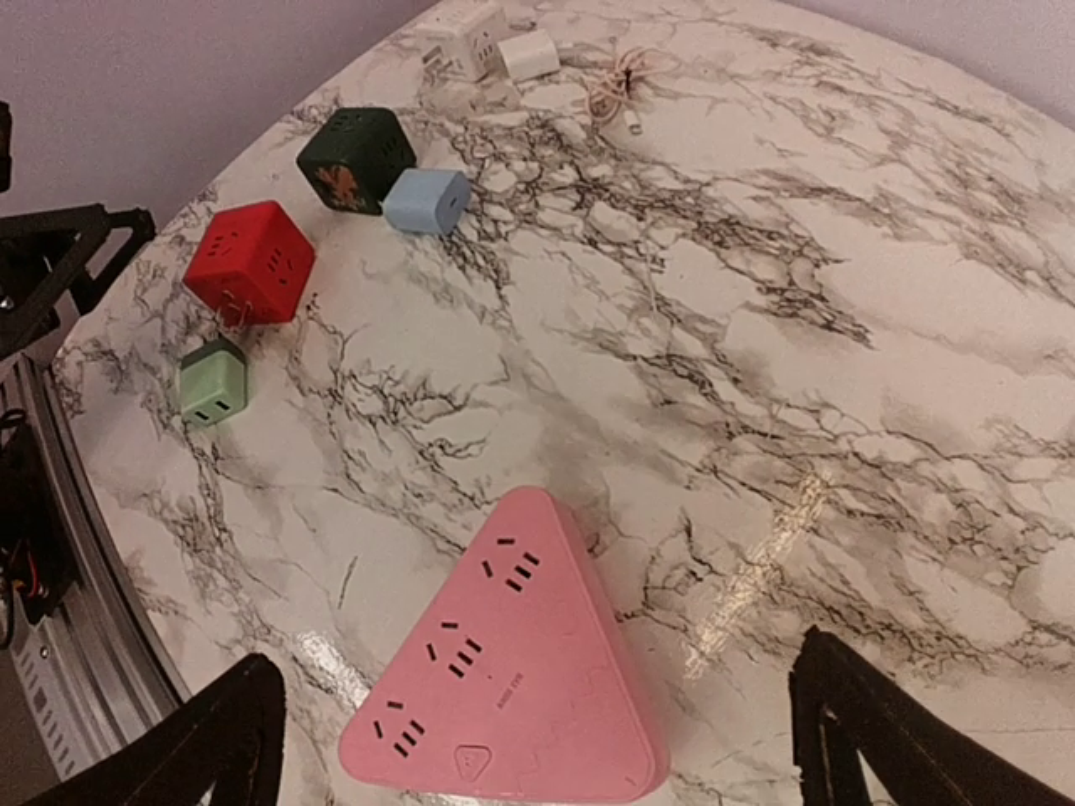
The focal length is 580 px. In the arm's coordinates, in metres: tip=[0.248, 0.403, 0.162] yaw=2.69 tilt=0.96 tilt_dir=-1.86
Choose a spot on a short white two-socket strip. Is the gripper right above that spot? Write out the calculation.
Short white two-socket strip: at (528, 54)
Spot straight below the gripper: (599, 685)
Offset right in the picture ≈ -0.021 m
Offset up in the picture ≈ 0.430 m
Picture right, in the arm's axes = (cos(yaw), sin(yaw)) = (cos(2.69), sin(2.69)) = (-0.900, 0.436)
Picture up, in the arm's axes = (-sin(yaw), cos(yaw)) = (-0.436, -0.900)
Move = offset right · picture right + offset up · picture up = -0.021 · (-0.900, 0.436) + 0.430 · (-0.436, -0.900) = (-0.169, -0.396) m
New position = tip + move = (0.248, 0.403) + (-0.169, -0.396) = (0.079, 0.007) m
Distance to move = √((-0.169)² + (-0.396)²) = 0.431 m
Lined up (within 0.02 m)? 0.431 ≥ 0.02, so no
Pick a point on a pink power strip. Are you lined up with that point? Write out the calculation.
Pink power strip: at (509, 697)
Spot straight below the gripper: (599, 685)
Offset right in the picture ≈ -0.034 m
Offset up in the picture ≈ -0.003 m
Picture right, in the arm's axes = (cos(yaw), sin(yaw)) = (cos(2.69), sin(2.69)) = (-0.900, 0.436)
Picture up, in the arm's axes = (-sin(yaw), cos(yaw)) = (-0.436, -0.900)
Move = offset right · picture right + offset up · picture up = -0.034 · (-0.900, 0.436) + (-0.003) · (-0.436, -0.900) = (0.032, -0.012) m
New position = tip + move = (0.248, 0.403) + (0.032, -0.012) = (0.280, 0.391) m
Distance to move = √(0.032² + (-0.012)²) = 0.034 m
Lined up (within 0.02 m)? 0.034 ≥ 0.02, so no
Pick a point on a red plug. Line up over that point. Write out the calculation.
Red plug: at (252, 264)
Spot straight below the gripper: (599, 685)
Offset right in the picture ≈ -0.191 m
Offset up in the picture ≈ 0.227 m
Picture right, in the arm's axes = (cos(yaw), sin(yaw)) = (cos(2.69), sin(2.69)) = (-0.900, 0.436)
Picture up, in the arm's axes = (-sin(yaw), cos(yaw)) = (-0.436, -0.900)
Move = offset right · picture right + offset up · picture up = -0.191 · (-0.900, 0.436) + 0.227 · (-0.436, -0.900) = (0.073, -0.288) m
New position = tip + move = (0.248, 0.403) + (0.073, -0.288) = (0.321, 0.115) m
Distance to move = √(0.073² + (-0.288)²) = 0.297 m
Lined up already (within 0.02 m)? 0.297 ≥ 0.02, so no
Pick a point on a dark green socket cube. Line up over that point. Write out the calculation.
Dark green socket cube: at (360, 151)
Spot straight below the gripper: (599, 685)
Offset right in the picture ≈ -0.130 m
Offset up in the picture ≈ 0.307 m
Picture right, in the arm's axes = (cos(yaw), sin(yaw)) = (cos(2.69), sin(2.69)) = (-0.900, 0.436)
Picture up, in the arm's axes = (-sin(yaw), cos(yaw)) = (-0.436, -0.900)
Move = offset right · picture right + offset up · picture up = -0.130 · (-0.900, 0.436) + 0.307 · (-0.436, -0.900) = (-0.017, -0.333) m
New position = tip + move = (0.248, 0.403) + (-0.017, -0.333) = (0.231, 0.070) m
Distance to move = √((-0.017)² + (-0.333)²) = 0.333 m
Lined up already (within 0.02 m)? 0.333 ≥ 0.02, so no
